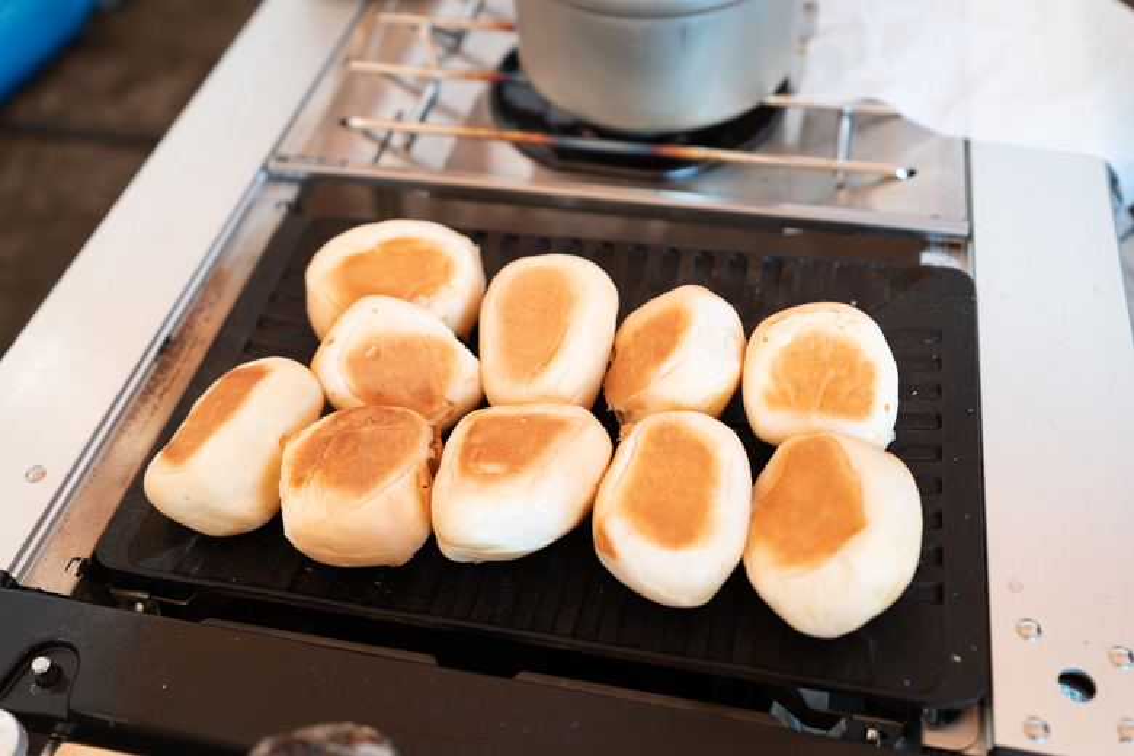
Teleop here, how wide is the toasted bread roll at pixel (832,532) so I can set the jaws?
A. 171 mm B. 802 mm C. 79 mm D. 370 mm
C
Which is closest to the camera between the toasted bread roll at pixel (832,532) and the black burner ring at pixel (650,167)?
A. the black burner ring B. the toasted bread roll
B
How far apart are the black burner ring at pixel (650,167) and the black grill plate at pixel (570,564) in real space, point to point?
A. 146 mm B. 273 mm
B
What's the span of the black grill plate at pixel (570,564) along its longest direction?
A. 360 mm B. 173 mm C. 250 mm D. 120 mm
A
